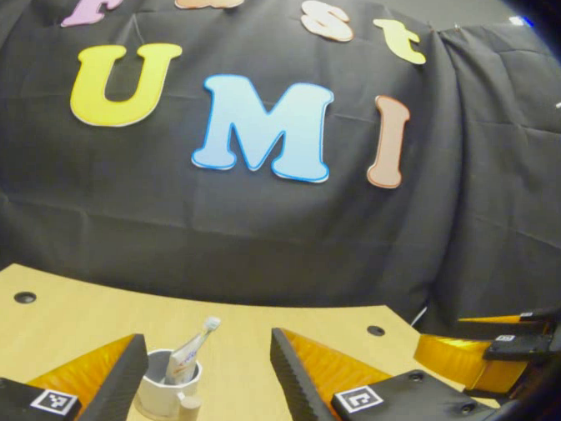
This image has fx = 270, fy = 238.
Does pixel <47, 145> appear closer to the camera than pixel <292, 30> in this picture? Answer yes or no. Yes.
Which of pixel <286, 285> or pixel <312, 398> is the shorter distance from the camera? Pixel <312, 398>.
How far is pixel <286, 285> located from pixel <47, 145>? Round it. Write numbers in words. Thirty-eight inches.
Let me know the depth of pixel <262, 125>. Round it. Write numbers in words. Thirty-one inches.
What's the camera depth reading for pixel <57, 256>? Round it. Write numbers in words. Twenty-six inches.
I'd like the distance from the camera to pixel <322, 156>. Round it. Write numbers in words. Thirty-three inches.
